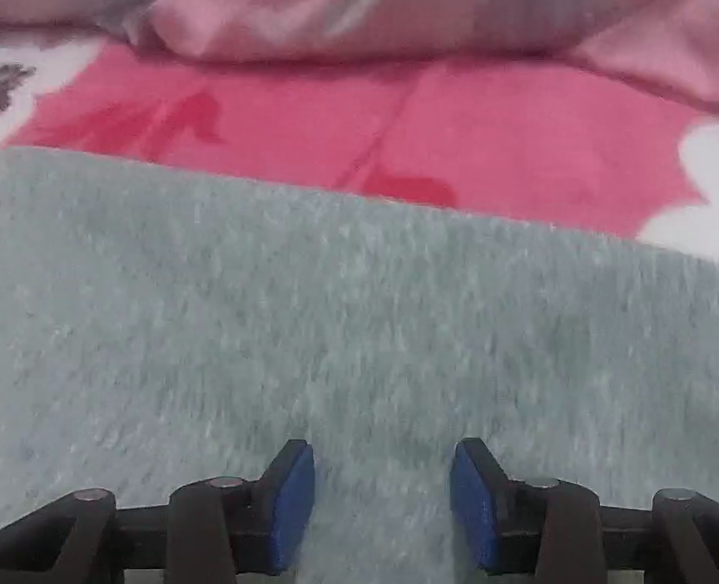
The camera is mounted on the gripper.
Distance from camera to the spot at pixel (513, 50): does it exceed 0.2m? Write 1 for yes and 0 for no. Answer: 1
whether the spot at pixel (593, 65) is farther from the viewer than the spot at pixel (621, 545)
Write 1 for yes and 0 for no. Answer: 1
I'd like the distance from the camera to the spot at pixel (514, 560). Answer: 0.095m
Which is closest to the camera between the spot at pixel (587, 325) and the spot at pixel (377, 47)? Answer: the spot at pixel (587, 325)
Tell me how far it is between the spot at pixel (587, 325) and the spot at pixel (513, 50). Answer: 0.240m
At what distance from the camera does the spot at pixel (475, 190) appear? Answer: 0.272m
